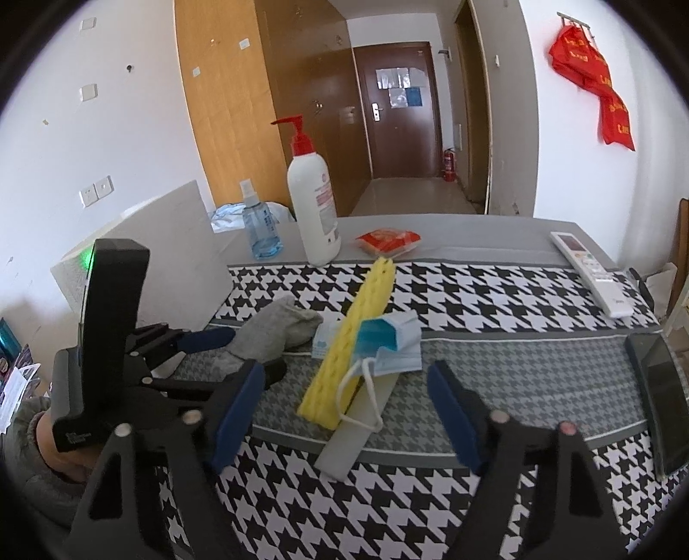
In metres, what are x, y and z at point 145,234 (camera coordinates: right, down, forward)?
(-0.191, -0.057, 0.195)

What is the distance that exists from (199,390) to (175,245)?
0.177m

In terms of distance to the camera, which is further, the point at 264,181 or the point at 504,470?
the point at 264,181

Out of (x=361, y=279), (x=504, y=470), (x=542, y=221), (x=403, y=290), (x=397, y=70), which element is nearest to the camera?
(x=504, y=470)

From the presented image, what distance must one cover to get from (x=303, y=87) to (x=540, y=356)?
192.5cm

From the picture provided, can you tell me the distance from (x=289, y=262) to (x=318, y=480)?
303 mm

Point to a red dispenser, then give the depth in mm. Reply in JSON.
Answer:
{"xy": [311, 206], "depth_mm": 307}

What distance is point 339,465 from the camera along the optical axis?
0.469ft

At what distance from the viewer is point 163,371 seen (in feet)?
0.719

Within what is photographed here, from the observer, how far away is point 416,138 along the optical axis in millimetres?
3108

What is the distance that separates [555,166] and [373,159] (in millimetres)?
3000

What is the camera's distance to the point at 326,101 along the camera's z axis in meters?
1.773

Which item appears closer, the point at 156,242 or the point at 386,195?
the point at 156,242

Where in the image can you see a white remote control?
(592, 274)

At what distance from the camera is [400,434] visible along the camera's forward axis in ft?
0.532

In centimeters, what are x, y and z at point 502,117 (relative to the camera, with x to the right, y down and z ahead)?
(97.3, -108.3, 113.7)

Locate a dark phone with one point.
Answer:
(658, 387)

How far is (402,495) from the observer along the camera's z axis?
0.413 feet

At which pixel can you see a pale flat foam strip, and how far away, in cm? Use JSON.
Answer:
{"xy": [356, 431], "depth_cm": 16.1}

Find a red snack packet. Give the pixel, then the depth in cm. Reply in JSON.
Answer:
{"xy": [387, 239], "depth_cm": 33.8}

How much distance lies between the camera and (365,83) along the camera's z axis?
9.007 ft

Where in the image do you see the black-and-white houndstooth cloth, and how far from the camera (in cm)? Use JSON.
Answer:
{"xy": [495, 292], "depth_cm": 25.8}

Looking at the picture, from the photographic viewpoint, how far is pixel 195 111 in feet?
3.695
